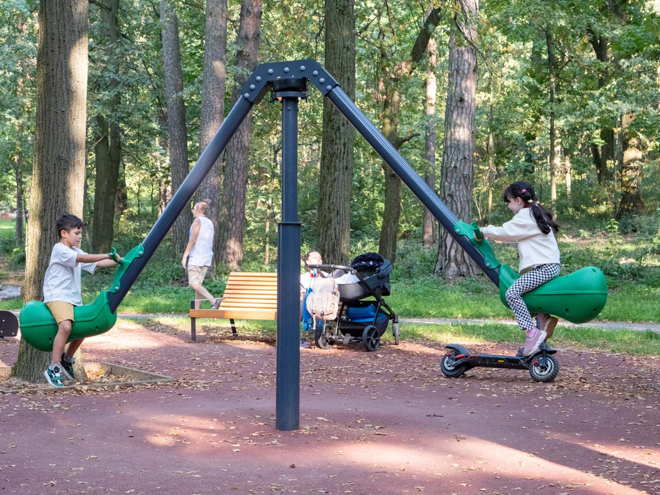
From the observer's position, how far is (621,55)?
23000mm

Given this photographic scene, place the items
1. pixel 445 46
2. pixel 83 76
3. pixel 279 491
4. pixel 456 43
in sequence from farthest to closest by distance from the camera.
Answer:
pixel 445 46 > pixel 456 43 > pixel 83 76 > pixel 279 491

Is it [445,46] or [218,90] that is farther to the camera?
[218,90]

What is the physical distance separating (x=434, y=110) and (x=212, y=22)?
42.7 feet

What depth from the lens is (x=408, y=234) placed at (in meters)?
35.4

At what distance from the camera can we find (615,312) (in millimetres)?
14312

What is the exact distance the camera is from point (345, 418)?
653cm

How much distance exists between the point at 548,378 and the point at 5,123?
933 inches

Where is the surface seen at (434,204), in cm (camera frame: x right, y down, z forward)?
(81, -34, 619)

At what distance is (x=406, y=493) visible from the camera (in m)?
4.42

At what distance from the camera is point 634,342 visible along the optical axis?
11.2 meters

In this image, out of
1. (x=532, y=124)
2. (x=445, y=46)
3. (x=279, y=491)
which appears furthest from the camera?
(x=532, y=124)

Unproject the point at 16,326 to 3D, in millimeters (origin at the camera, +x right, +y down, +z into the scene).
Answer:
(-4712, 1188, 11977)

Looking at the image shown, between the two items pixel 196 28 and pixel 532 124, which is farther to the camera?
pixel 532 124

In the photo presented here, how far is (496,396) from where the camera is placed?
7.58 m

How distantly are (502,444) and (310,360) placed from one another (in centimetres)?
461

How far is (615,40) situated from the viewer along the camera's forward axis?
24.2 m

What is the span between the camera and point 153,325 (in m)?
13.4

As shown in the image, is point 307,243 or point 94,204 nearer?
point 94,204

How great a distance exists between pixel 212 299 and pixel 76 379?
4127 millimetres

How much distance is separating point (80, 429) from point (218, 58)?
1483cm

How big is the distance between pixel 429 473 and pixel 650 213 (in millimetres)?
25623

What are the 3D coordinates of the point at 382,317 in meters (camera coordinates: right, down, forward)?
(0.73, 0.97, 11.02)
